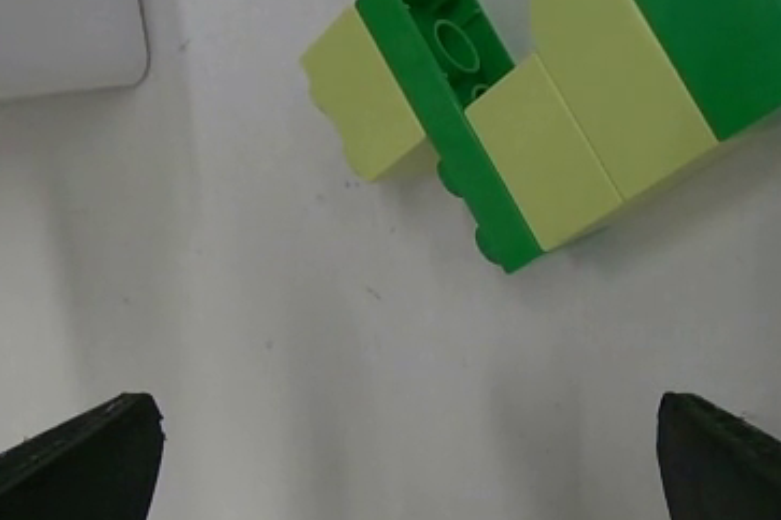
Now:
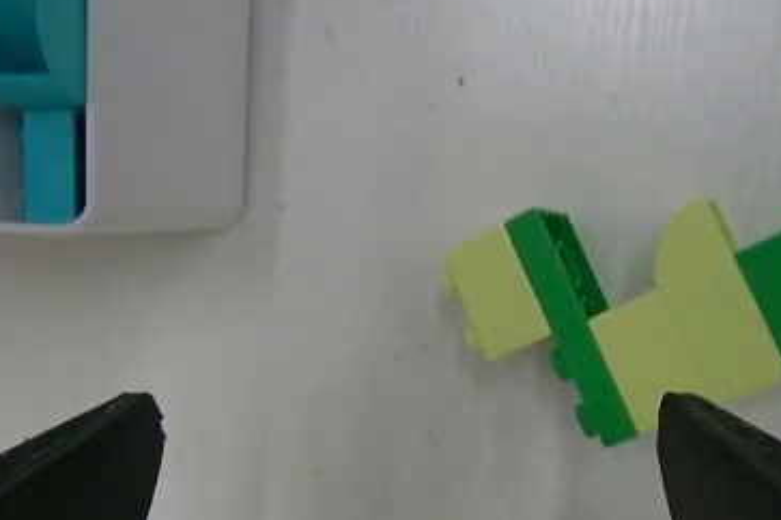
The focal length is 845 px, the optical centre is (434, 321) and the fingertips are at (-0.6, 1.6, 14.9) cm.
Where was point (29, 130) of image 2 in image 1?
out of view
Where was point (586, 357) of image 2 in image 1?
[470, 163]
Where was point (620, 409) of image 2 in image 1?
[519, 223]
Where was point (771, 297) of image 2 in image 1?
[680, 32]
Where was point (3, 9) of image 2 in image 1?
out of view
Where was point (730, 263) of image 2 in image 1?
out of view
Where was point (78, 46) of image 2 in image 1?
out of view
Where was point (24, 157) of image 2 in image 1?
out of view
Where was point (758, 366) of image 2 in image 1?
[675, 140]
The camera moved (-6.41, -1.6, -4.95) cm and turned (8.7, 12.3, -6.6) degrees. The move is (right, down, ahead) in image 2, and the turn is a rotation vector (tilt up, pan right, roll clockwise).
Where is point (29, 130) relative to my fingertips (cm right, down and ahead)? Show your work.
In image 1: out of view, so can't triangulate
Depth ≈ 23.1 cm
Right of the camera ≈ -11.2 cm
Down from the camera ≈ -5.3 cm
Offset = (right, down, depth) − fingertips = (-11.2, -5.3, 23.1) − (-0.6, 1.6, 14.9) = (-10.6, -6.9, 8.2) cm
Between the fingers? no
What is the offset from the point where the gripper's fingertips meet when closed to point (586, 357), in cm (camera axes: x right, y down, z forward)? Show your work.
In image 1: (470, 163)
Lens distortion: small
Without the rotation = (470, 163) rotated by (-8.7, -12.3, 6.6) degrees = (299, 287)
Parallax in x = 299 − 586 = -287 px
Pixels from centre = 299 − 434 = -135 px
Depth = (focal length × move right − pixels from centre × move ahead) / parallax = (845 × (-6.41) − (-135) × (-4.95)) / (-287) = (-5416.45 − 668.25) / (-287) = -6084.7 / (-287) = 21.2 cm
Right of the camera = (x − centre x) × depth / focal length = (586 − 434) × 21.2 / 845 = 3.8 cm
Down from the camera = (y − centre y) × depth / focal length = (357 − 321) × 21.2 / 845 = 0.9 cm
Offset = (right, down, depth) − fingertips = (3.8, 0.9, 21.2) − (-0.6, 1.6, 14.9) = (4.4, -0.7, 6.3) cm
Between the fingers? no
